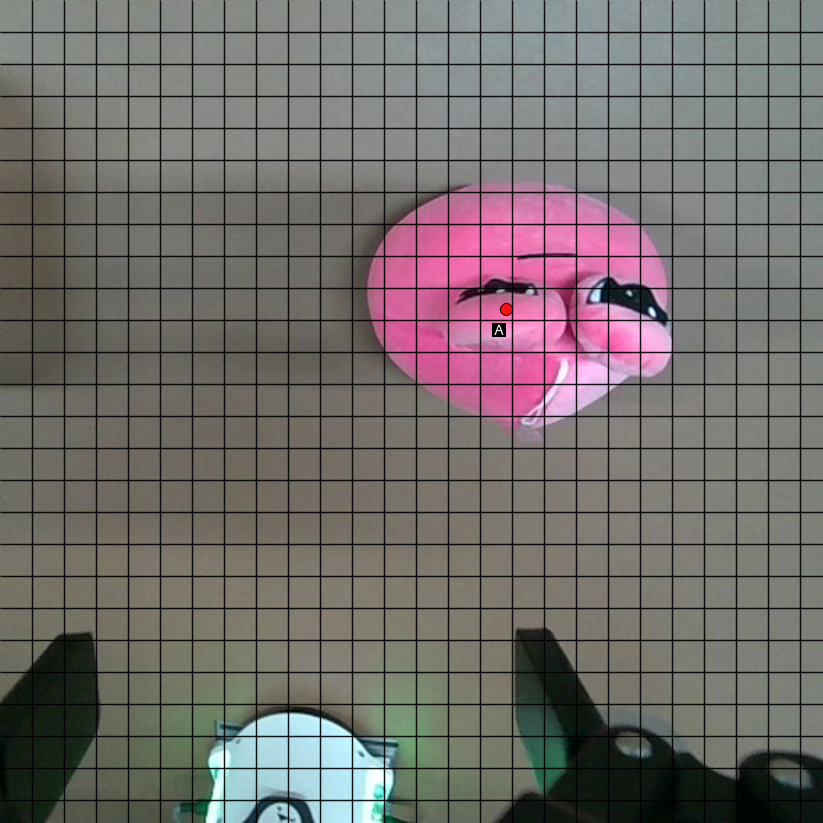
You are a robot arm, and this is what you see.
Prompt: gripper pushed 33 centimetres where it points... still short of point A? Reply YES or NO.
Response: NO

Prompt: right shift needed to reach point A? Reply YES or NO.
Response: YES

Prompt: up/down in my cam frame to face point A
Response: up

